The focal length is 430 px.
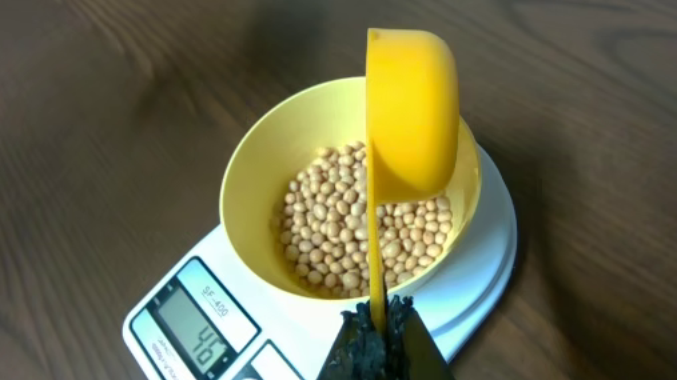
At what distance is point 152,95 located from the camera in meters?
0.391

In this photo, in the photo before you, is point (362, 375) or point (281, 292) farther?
point (281, 292)

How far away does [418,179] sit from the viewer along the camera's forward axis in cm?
11.5

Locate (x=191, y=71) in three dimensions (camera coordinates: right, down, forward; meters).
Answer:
(-0.130, -0.106, 0.398)

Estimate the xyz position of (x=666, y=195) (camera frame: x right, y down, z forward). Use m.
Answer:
(0.195, 0.003, 0.241)

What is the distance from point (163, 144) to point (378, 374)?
32.3 cm

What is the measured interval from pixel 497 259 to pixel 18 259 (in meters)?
0.327

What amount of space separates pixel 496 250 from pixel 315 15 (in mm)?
292

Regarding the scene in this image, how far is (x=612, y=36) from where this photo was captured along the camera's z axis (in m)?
0.314

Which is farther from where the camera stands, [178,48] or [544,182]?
[178,48]

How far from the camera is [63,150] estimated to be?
1.236 ft

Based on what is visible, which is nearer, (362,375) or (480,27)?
(362,375)

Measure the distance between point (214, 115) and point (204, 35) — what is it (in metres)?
0.113

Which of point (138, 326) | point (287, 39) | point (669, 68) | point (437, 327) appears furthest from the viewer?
point (287, 39)

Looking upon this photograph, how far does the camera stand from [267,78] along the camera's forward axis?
372 millimetres

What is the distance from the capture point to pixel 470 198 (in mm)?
182

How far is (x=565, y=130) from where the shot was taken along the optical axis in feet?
0.919

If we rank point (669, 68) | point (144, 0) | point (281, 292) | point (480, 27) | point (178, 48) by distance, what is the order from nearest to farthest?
point (281, 292) → point (669, 68) → point (480, 27) → point (178, 48) → point (144, 0)

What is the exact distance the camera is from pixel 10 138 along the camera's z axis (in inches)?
15.77

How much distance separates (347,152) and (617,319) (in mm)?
168

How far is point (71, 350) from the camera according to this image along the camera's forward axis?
27.4 centimetres

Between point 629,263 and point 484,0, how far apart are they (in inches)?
9.90

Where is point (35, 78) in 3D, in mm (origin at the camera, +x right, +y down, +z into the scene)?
(-295, -110, 444)
